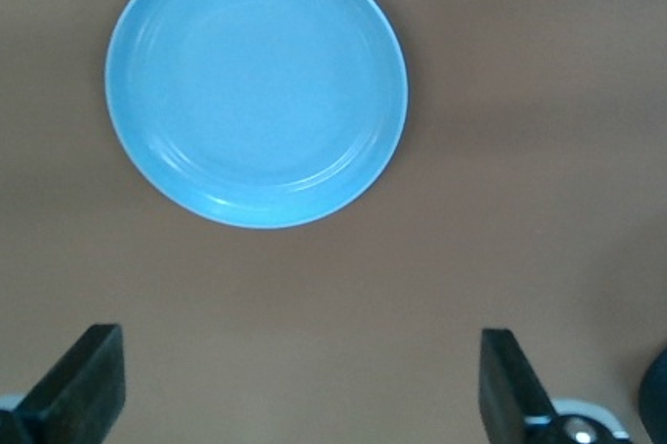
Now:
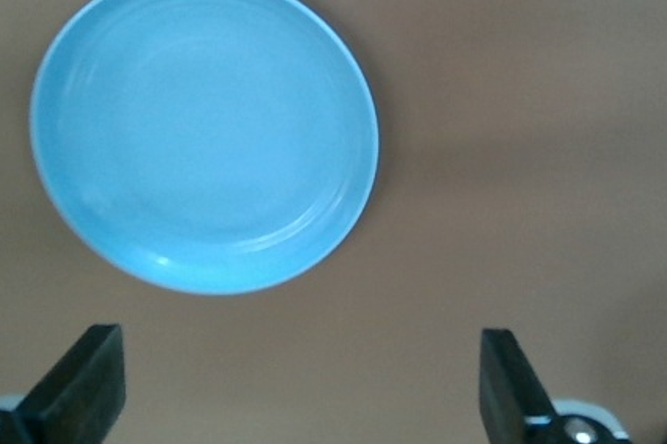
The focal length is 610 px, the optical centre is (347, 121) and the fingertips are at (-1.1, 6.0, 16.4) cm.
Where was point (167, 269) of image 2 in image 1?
[220, 206]
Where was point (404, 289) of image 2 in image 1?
[423, 227]
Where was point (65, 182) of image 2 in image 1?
[134, 132]
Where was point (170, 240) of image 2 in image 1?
[223, 183]
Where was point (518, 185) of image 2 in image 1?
[526, 138]
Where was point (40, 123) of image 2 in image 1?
[112, 80]
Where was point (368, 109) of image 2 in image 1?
[399, 65]
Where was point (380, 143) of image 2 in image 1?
[408, 96]
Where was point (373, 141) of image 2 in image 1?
[403, 94]
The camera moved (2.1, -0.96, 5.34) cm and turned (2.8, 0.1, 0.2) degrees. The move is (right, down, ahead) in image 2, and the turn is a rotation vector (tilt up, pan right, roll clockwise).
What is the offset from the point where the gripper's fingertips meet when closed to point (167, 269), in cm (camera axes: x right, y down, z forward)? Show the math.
In image 1: (220, 206)
Lens distortion: small
Corrected for the turn = (220, 206) rotated by (-2.8, -0.1, -0.2) degrees = (218, 237)
Parallax in x = 218 - 167 = 51 px
Pixels from centre = 218 - 347 = -129 px
Depth = (focal length · move right - pixels from centre · move ahead) / parallax = (610 · 2.1 - (-129) · 5.34) / 51 = (1281 - (-688.86)) / 51 = 1969.86 / 51 = 38.6 cm
Right of the camera = (x - centre x) · depth / focal length = (167 - 347) · 38.6 / 610 = -11.4 cm
Down from the camera = (y - centre y) · depth / focal length = (269 - 121) · 38.6 / 610 = 9.4 cm
From the fingertips = (right, down, depth) - fingertips = (-11.4, 9.4, 38.6) - (-1.1, 6.0, 16.4) = (-10.3, 3.4, 22.2) cm
If I closed now, would that point be between the fingertips? no
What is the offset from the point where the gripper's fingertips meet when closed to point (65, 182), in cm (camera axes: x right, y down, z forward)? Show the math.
In image 1: (134, 132)
Lens distortion: small
Corrected for the turn = (134, 132) rotated by (-2.8, -0.1, -0.2) degrees = (132, 163)
Parallax in x = 132 - 65 = 67 px
Pixels from centre = 132 - 347 = -215 px
Depth = (focal length · move right - pixels from centre · move ahead) / parallax = (610 · 2.1 - (-215) · 5.34) / 67 = (1281 - (-1148.1)) / 67 = 2429.1 / 67 = 36.3 cm
Right of the camera ≈ -17.0 cm
Down from the camera ≈ 3.7 cm
From the fingertips = (right, down, depth) - fingertips = (-17.0, 3.7, 36.3) - (-1.1, 6.0, 16.4) = (-15.9, -2.3, 19.9) cm
If I closed now, would that point be between the fingertips? no
